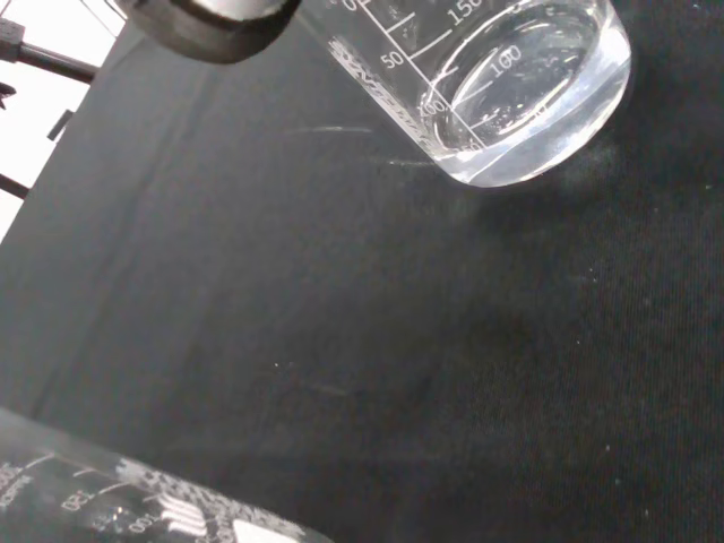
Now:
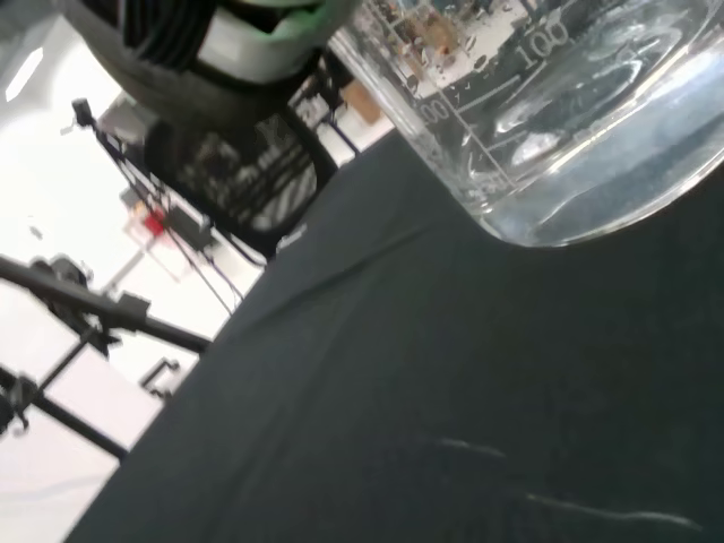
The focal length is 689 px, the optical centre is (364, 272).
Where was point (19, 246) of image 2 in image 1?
out of view
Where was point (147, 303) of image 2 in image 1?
[21, 29]
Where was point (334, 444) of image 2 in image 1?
[223, 146]
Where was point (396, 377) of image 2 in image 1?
[279, 77]
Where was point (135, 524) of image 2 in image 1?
[47, 242]
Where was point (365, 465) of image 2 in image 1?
[252, 160]
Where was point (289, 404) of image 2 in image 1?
[180, 117]
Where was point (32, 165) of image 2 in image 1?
out of view
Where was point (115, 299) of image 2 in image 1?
out of view
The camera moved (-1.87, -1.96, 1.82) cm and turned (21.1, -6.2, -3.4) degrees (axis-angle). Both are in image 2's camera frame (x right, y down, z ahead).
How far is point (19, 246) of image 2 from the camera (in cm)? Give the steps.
In image 1: out of view, so can't triangulate
Depth by eye ~ 524.8 cm
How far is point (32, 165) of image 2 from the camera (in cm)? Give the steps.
In image 1: out of view, so can't triangulate
Depth by eye ~ 524.6 cm
